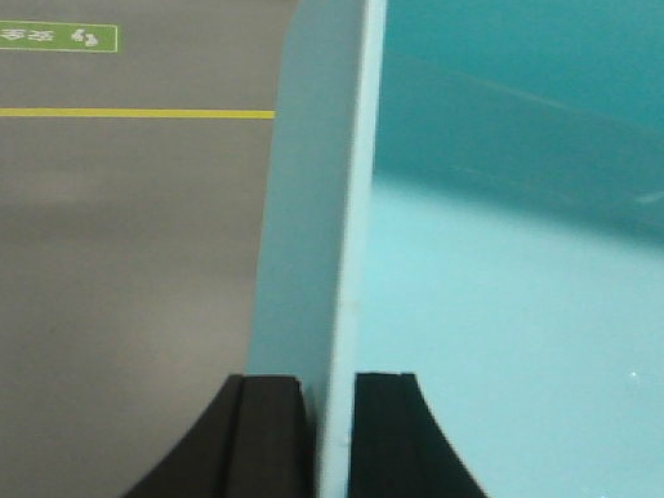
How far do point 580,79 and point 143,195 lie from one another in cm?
175.9

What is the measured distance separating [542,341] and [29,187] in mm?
1861

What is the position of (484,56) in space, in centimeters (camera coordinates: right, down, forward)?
(5.9, -7.6, 25.0)

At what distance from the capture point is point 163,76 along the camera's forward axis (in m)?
2.333

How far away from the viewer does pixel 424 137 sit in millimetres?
251

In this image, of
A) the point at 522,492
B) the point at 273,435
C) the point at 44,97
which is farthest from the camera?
the point at 44,97

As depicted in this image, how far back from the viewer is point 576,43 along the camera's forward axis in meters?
0.247

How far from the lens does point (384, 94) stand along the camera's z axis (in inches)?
9.90

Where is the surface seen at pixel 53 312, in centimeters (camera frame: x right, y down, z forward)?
(-68.0, 15.6, 154.2)

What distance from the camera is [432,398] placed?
0.229 meters

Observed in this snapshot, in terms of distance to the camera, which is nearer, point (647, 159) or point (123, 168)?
point (647, 159)

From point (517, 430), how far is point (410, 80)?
137mm

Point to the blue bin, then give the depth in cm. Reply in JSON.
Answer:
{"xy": [530, 339], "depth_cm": 24.0}

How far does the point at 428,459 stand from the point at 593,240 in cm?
18.8

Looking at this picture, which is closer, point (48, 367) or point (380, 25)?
point (380, 25)

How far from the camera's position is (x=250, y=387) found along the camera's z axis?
0.112m

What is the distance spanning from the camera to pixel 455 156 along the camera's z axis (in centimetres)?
25.1

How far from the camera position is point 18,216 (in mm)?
1751
